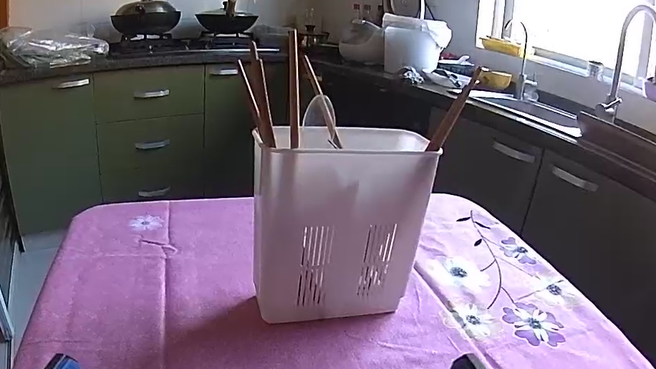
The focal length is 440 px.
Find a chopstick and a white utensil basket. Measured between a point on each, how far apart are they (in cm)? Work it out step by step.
Chopstick: at (445, 127), depth ≈ 30.8 cm
White utensil basket: at (337, 215), depth ≈ 32.8 cm
Gap across the image ≈ 10.6 cm
Depth gap = 32.8 - 30.8 = 2.0 cm
Total distance = sqrt(gap across the image^2 + depth gap^2) = sqrt(10.6^2 + 2.0^2) = 10.8 cm
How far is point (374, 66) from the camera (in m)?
1.571
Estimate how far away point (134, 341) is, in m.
0.346
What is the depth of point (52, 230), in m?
1.794
